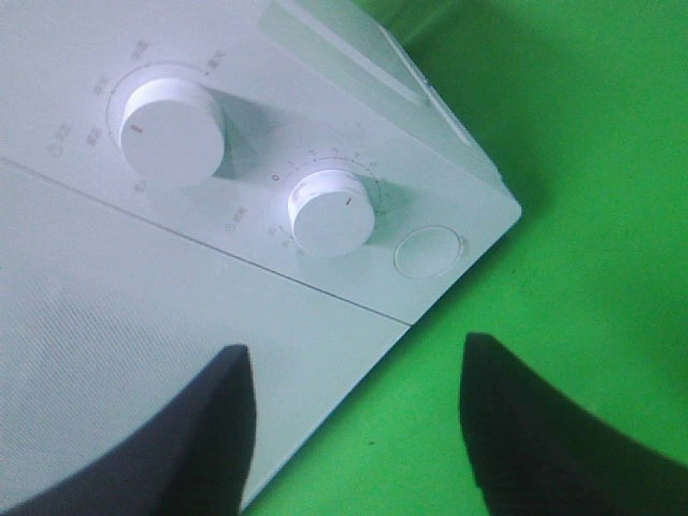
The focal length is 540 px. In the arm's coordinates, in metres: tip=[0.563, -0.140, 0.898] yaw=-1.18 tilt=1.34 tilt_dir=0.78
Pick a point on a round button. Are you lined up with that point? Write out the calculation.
Round button: at (427, 253)
Where the gripper would land, going straight down: (682, 488)
Gap right in the image: about -0.051 m
Gap up in the image: about 0.117 m
Image right, in the arm's axes = (cos(yaw), sin(yaw)) = (cos(-1.18), sin(-1.18)) = (0.381, -0.925)
Image up, in the arm's axes = (-sin(yaw), cos(yaw)) = (0.925, 0.381)
Move = gap right * image right + gap up * image up = -0.051 * (0.381, -0.925) + 0.117 * (0.925, 0.381) = (0.089, 0.092) m
Goal = tip + move = (0.563, -0.140) + (0.089, 0.092) = (0.652, -0.048) m
Distance to move = sqrt(0.089^2 + 0.092^2) = 0.128 m
Lined up (within 0.02 m)? 0.128 >= 0.02, so no
